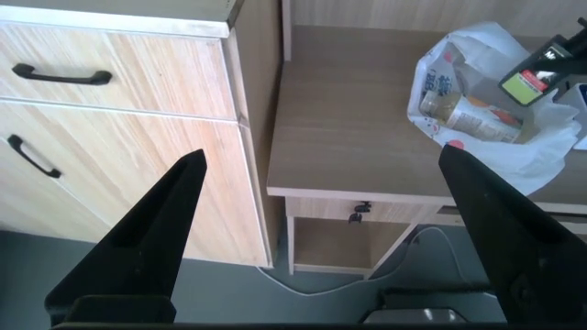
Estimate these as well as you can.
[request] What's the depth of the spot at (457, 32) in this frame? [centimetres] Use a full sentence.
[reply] The spot at (457, 32) sits 51.0 centimetres from the camera.
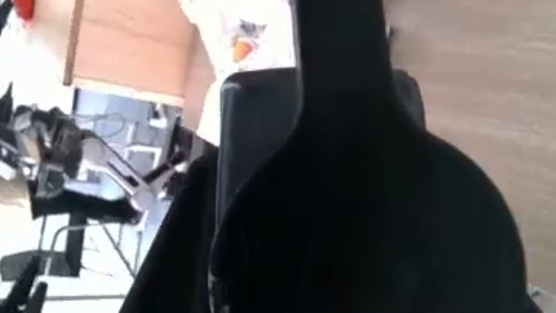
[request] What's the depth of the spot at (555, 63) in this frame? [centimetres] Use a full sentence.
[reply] The spot at (555, 63) sits 44.7 centimetres from the camera.
